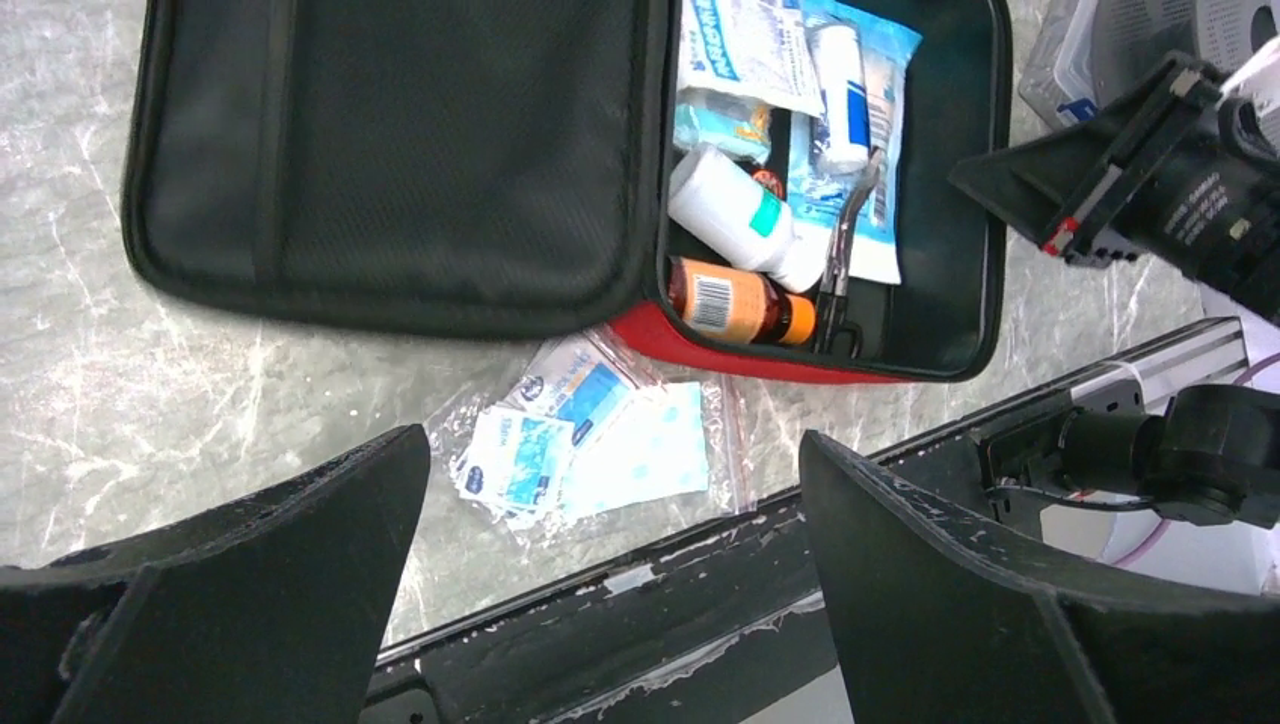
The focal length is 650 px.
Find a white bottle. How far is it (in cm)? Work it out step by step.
Pixel: (731, 211)
Endpoints: (722, 255), (770, 194)
Apparent size = sqrt((770 - 722)**2 + (255 - 194)**2) = 78 px
True size ~ 4.2 cm
Distance from the camera = focal length * true size / apparent size = 650 * 4.2 / 78 = 35.0 cm
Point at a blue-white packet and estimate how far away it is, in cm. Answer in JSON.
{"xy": [891, 41], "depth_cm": 43.2}
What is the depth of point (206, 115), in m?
0.275
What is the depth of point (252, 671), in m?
0.082
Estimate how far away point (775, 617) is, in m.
0.410
